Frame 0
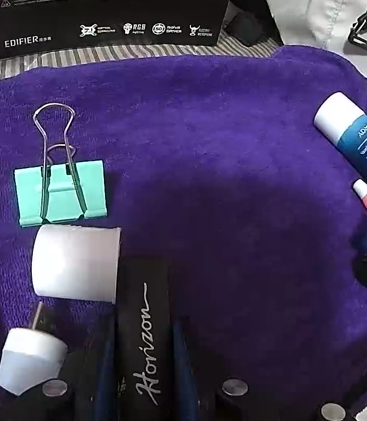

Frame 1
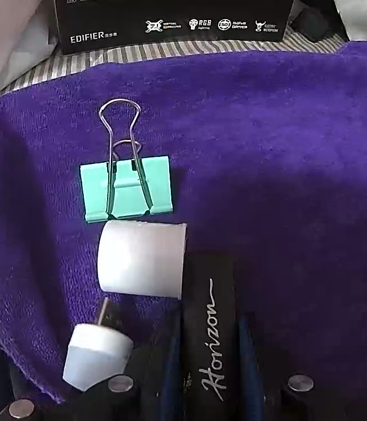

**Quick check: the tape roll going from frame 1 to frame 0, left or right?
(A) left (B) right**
(A)

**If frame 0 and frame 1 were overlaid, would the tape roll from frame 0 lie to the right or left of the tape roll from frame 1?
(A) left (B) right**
(A)

